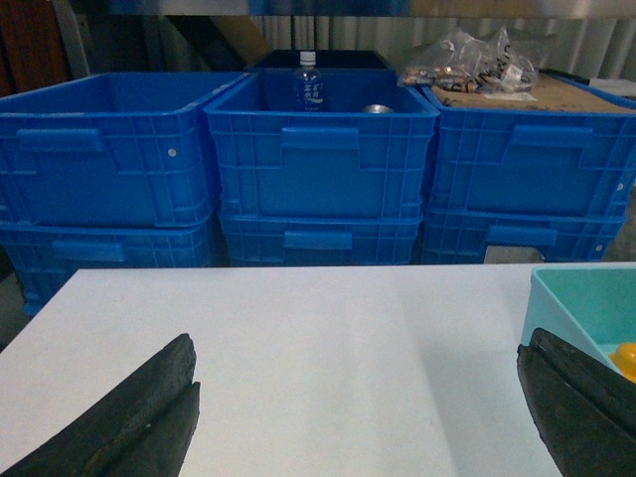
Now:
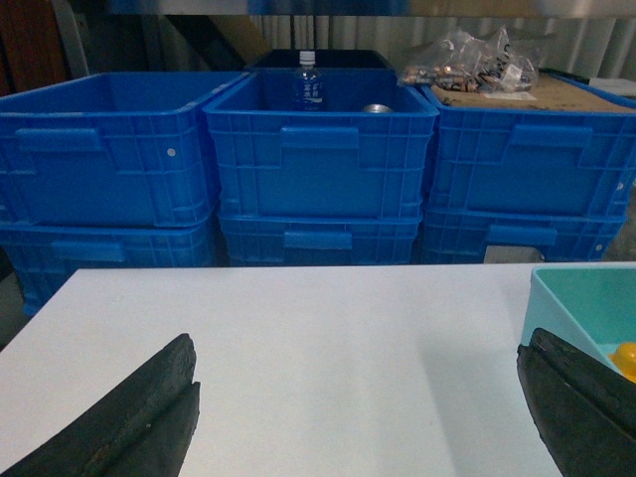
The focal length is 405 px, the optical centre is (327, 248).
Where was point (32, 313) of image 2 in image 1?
[33, 313]
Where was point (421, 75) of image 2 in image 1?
[422, 75]
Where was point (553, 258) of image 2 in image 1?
[553, 259]
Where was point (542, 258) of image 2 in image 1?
[542, 259]
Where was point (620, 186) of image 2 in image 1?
[620, 186]
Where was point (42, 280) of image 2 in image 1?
[42, 280]
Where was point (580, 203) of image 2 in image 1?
[580, 203]
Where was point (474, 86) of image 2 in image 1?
[474, 87]
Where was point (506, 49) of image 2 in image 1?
[506, 49]
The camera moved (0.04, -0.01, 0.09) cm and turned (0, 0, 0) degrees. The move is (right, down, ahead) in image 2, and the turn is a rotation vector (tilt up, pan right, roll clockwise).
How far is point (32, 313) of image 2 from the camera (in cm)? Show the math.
Same point in image 1: (33, 313)
Lens distortion: small
With the camera's turn undone = (33, 313) rotated by (0, 0, 0) degrees = (33, 313)
Parallax in x = 33 - 32 = 1 px, too small to triangulate
Estimated depth ≈ 66.0 cm
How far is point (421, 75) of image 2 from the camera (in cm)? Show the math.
Same point in image 1: (422, 75)
Lens distortion: small
With the camera's turn undone = (422, 75) rotated by (0, 0, 0) degrees = (422, 75)
Parallax in x = 422 - 421 = 1 px, too small to triangulate
Estimated depth ≈ 73.8 cm
